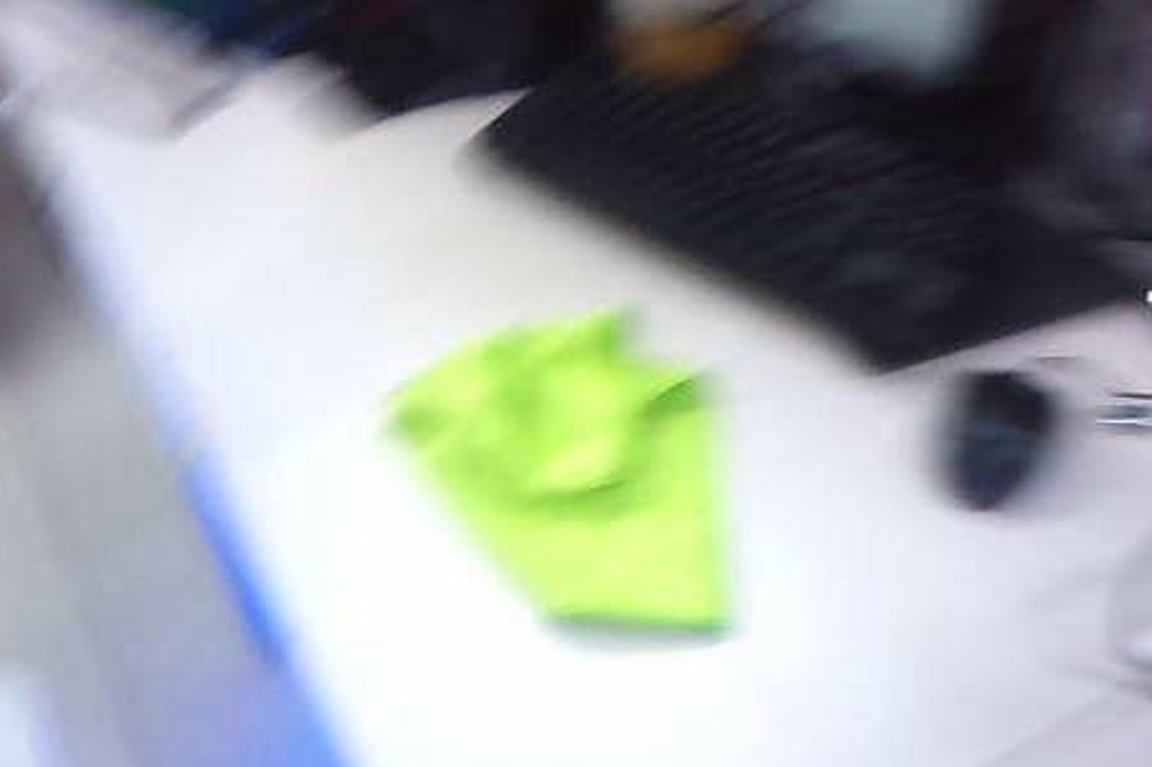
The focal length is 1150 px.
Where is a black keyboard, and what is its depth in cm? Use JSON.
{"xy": [862, 208], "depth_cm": 73.2}
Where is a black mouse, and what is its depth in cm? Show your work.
Pixel: (1003, 413)
Opposite edges: (949, 428), (1044, 454)
Span in pixels = √((1044 - 949)² + (454 - 428)²) = 98 px
True span ≈ 5.0 cm
Depth = focal length × true span / span in pixels = 1150 × 5.0 / 98 = 58.7 cm
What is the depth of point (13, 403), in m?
1.780
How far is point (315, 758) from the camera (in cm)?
137.0
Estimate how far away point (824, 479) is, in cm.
64.1
